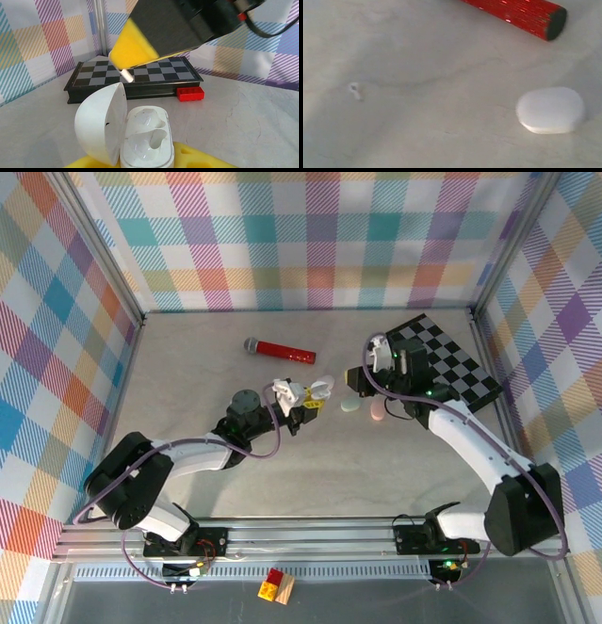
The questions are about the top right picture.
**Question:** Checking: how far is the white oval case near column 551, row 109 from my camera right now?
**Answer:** Approx. 282 millimeters.

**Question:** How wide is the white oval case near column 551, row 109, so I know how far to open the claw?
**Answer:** Approx. 60 millimeters.

